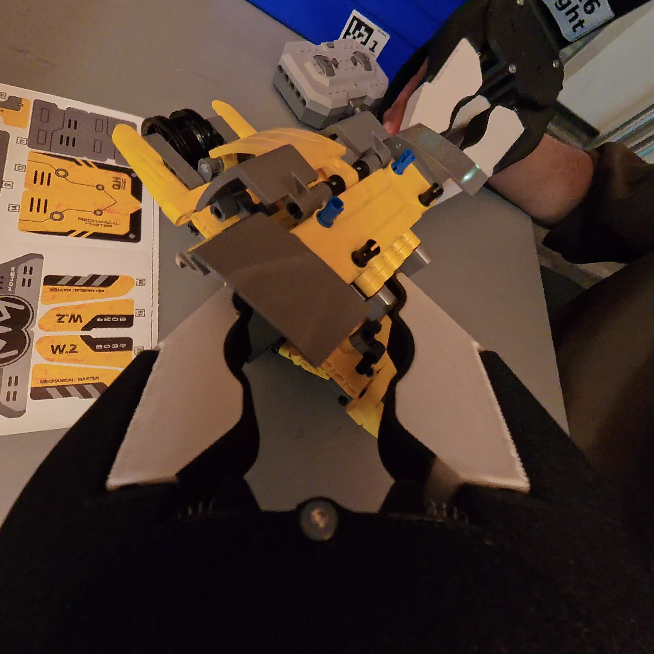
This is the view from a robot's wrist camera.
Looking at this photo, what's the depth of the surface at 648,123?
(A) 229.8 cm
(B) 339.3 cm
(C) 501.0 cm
A
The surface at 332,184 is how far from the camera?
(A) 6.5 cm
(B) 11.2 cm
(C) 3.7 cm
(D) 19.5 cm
B
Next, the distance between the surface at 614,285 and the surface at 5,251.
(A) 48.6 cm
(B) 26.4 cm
A
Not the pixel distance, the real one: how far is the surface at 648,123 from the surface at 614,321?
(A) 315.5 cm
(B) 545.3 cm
A
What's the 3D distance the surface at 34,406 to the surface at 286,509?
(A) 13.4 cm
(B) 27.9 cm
A
